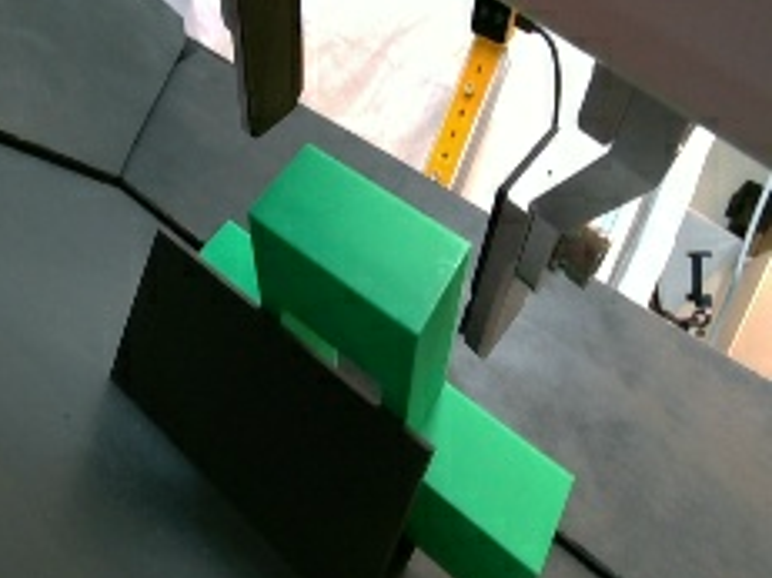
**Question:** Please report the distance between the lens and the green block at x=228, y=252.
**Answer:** approx. 226mm

